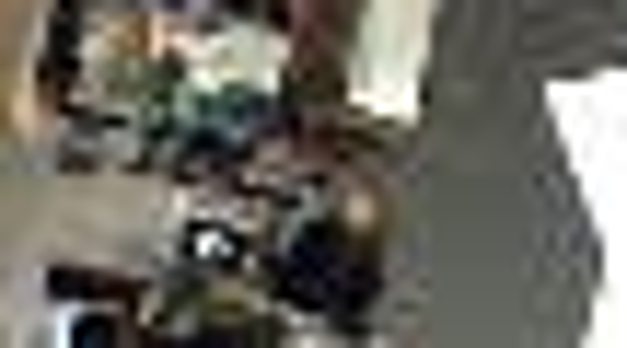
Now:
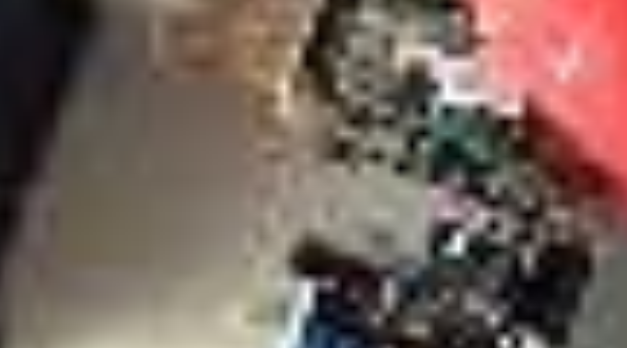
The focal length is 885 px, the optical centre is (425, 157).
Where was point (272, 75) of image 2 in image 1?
[8, 91]
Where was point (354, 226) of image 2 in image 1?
[101, 240]
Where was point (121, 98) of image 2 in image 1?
out of view
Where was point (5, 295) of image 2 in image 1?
out of view
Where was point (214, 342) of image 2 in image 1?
out of view
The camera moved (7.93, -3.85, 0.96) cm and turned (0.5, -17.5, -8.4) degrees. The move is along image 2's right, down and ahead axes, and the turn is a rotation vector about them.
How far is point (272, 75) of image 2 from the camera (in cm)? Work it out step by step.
In image 1: (8, 91)
Lens distortion: too large to triangulate
Depth by eye: about 290.3 cm
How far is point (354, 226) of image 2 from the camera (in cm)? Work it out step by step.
In image 1: (101, 240)
Lens distortion: too large to triangulate
Depth by eye: about 594.0 cm
